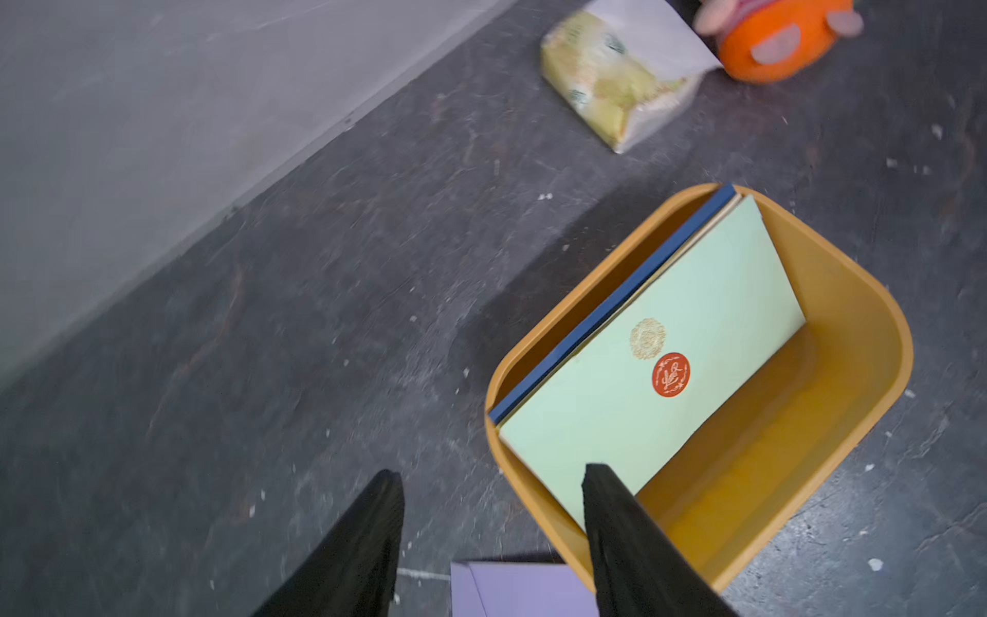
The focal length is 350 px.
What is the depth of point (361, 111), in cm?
39.4
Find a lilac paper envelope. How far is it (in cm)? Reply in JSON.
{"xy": [495, 590], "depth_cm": 25.4}
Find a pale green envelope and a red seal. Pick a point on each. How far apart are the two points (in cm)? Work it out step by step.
Pale green envelope: pixel (721, 301), depth ≈ 23.5 cm
Red seal: pixel (670, 378), depth ≈ 23.6 cm
Gap in the image plane ≈ 6.0 cm
Depth gap = 23.6 − 23.5 = 0.1 cm
Straight-line distance = √(gap in the image plane² + depth gap²) = √(6.0² + 0.1²) = 6.0 cm
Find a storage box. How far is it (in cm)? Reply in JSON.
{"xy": [742, 476], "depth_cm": 21.9}
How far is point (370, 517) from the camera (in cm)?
7.7
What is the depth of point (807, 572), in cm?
23.0
